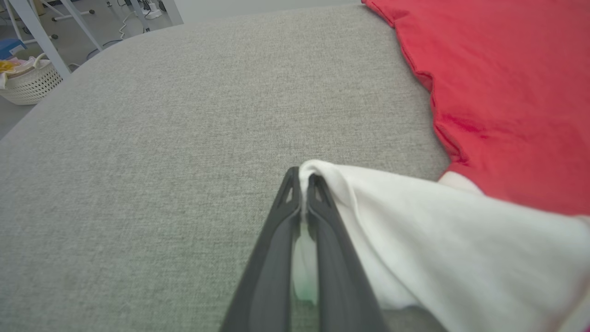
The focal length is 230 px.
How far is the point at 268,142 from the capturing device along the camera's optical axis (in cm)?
13.9

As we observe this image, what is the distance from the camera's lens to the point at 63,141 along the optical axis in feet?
0.561

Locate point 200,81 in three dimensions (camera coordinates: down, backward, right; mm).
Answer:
(-66, -191, -81)

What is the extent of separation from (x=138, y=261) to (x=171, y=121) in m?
0.097

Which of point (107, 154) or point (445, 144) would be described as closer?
point (445, 144)

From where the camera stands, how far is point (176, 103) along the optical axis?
0.576ft

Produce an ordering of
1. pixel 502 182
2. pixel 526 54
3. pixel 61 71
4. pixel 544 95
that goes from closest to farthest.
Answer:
1. pixel 502 182
2. pixel 544 95
3. pixel 526 54
4. pixel 61 71

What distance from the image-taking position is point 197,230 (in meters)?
0.112

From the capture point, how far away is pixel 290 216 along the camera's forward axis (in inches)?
2.99

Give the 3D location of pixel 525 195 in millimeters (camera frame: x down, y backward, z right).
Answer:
(17, -97, 105)

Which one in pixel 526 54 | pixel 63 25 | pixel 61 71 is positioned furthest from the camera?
pixel 63 25

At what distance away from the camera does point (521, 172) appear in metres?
0.105

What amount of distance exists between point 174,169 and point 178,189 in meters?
0.016

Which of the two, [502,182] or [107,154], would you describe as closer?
[502,182]

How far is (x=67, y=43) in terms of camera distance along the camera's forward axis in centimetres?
143.2

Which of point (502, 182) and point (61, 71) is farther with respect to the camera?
point (61, 71)

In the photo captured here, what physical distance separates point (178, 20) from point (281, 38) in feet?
1.596

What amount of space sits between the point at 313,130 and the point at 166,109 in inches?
4.67

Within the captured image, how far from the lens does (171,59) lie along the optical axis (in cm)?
22.7

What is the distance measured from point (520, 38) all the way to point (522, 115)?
0.347ft

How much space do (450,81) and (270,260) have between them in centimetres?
15.6

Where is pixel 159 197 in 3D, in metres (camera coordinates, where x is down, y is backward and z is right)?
(0.022, -0.126, -0.077)

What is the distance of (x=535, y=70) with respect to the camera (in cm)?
14.8
